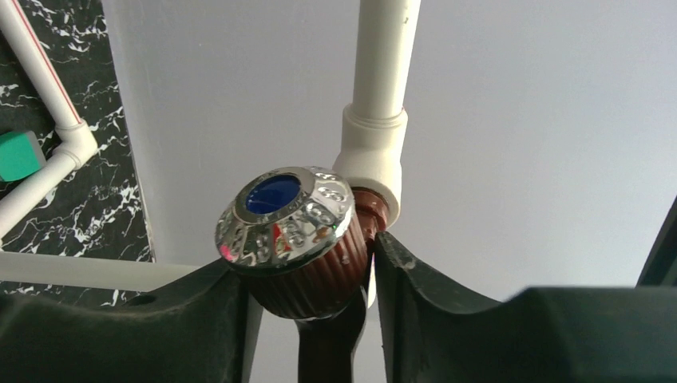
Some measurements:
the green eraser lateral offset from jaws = Left by 0.325 metres
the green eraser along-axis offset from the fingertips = 0.186 metres
